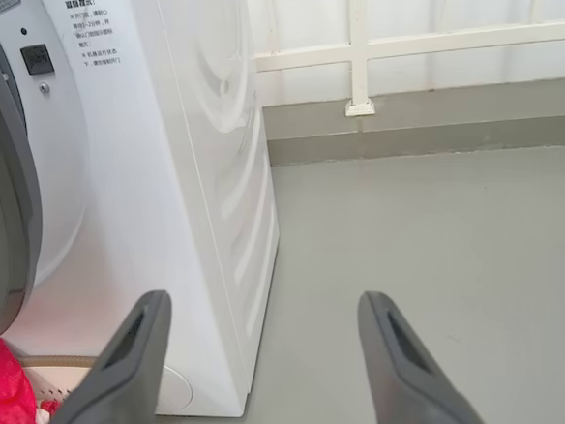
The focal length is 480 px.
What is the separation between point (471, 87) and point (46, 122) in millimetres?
1226

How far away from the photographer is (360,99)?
1.213 m

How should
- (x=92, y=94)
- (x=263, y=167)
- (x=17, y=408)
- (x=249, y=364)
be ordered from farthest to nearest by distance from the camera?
(x=263, y=167), (x=249, y=364), (x=17, y=408), (x=92, y=94)

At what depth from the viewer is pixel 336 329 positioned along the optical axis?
720mm

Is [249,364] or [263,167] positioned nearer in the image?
[249,364]

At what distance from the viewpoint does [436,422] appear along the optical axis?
0.235 feet

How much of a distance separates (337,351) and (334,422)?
11.8cm

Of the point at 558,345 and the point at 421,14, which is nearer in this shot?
the point at 558,345

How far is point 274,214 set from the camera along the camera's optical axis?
0.868 m

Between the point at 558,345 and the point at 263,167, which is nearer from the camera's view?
the point at 558,345

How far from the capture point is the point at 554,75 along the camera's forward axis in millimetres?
1315

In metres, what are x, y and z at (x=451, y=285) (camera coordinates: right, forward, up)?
(0.270, 0.779, -0.118)

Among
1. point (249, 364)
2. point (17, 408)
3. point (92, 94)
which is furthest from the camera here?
point (249, 364)

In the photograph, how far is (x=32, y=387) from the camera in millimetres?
548

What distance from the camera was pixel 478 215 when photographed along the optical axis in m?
0.948

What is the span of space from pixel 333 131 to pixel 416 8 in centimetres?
36.1

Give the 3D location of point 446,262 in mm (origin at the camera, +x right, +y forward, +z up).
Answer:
(280, 832, -88)

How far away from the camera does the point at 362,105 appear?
122.0 cm

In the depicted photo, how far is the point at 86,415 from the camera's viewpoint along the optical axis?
69mm

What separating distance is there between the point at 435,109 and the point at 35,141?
1070mm

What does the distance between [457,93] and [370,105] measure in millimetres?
280

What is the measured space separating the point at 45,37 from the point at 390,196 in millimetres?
825

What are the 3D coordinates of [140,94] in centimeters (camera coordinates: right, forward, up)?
(-11.0, 36.3, 9.1)
